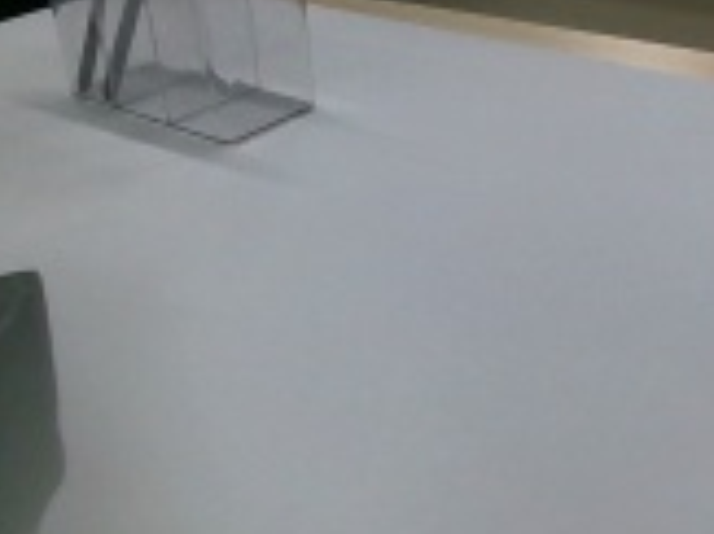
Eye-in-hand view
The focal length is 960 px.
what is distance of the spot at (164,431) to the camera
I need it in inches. 10.5 in
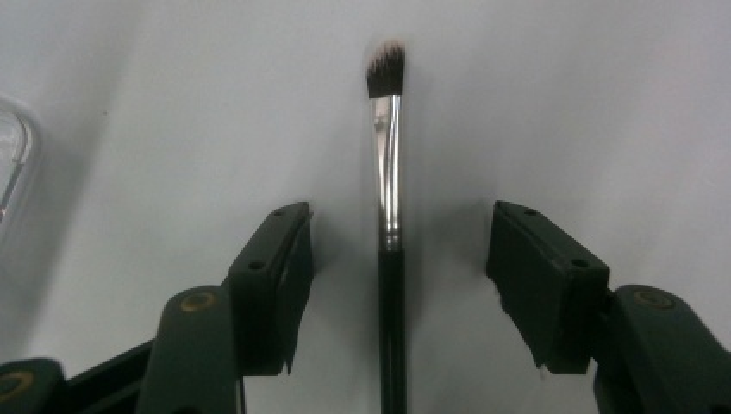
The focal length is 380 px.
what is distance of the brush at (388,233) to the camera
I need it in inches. 4.0 in
